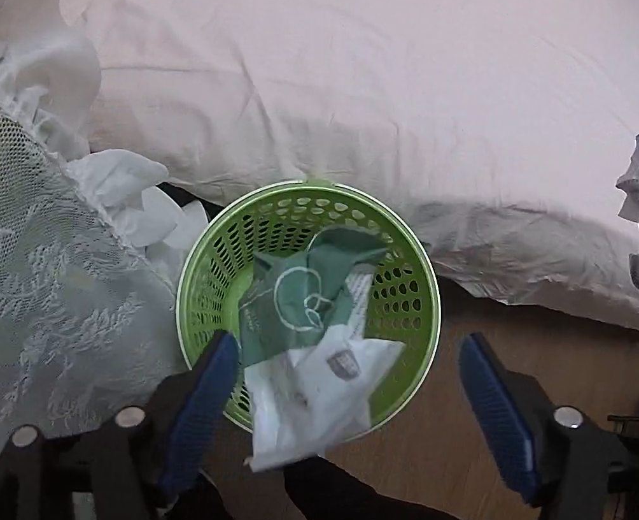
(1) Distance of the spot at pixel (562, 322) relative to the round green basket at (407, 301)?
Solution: They're about 905 mm apart.
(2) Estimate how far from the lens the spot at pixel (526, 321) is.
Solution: Approximately 1023 mm.
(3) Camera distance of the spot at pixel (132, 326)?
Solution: Close to 350 mm.
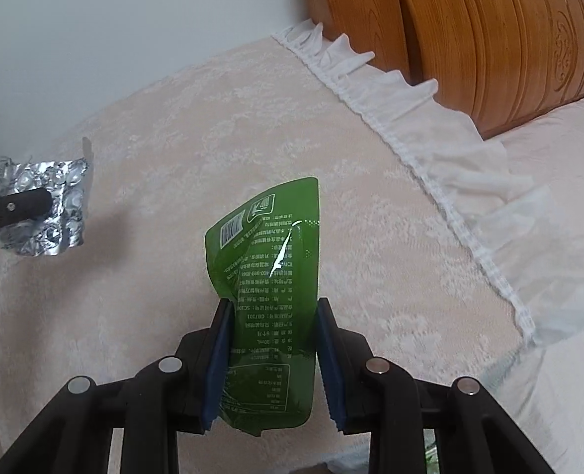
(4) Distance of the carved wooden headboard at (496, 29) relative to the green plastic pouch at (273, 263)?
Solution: They're about 695 mm apart.
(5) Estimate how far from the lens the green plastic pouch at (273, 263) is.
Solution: Approximately 114 mm.
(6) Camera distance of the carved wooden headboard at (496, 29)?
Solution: Close to 420 mm.
